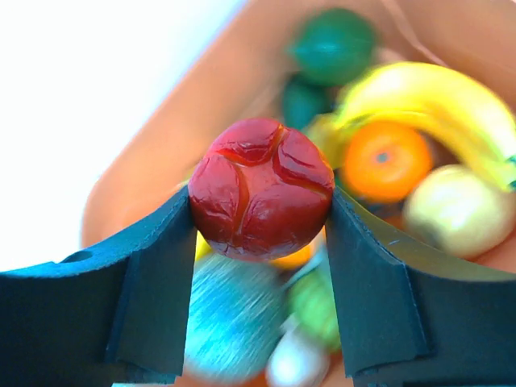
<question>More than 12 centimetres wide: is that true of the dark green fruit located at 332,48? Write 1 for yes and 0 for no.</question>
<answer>0</answer>
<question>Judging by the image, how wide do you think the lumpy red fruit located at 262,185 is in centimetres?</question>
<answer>about 5.6 centimetres</answer>
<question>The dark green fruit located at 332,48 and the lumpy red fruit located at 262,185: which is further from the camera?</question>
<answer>the dark green fruit</answer>
